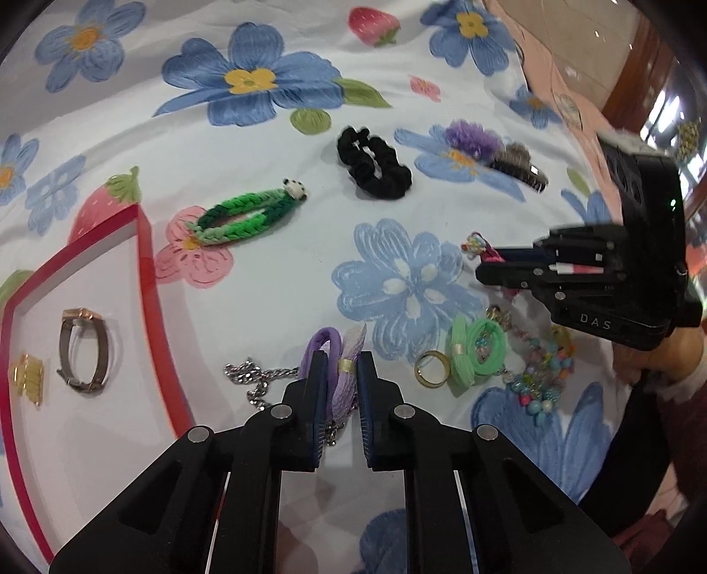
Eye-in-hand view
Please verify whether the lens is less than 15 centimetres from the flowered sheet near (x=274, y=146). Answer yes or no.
no
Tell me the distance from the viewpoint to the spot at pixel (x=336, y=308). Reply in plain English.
From the lens, the spot at pixel (x=336, y=308) is about 17.1 centimetres away.
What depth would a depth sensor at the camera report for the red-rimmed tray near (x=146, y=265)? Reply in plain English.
The distance from the camera to the red-rimmed tray near (x=146, y=265) is 15.4 centimetres.
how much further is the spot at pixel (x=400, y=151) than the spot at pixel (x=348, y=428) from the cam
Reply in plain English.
Subtracting the depth of the spot at pixel (x=348, y=428) from that of the spot at pixel (x=400, y=151) gives 13.2 centimetres.
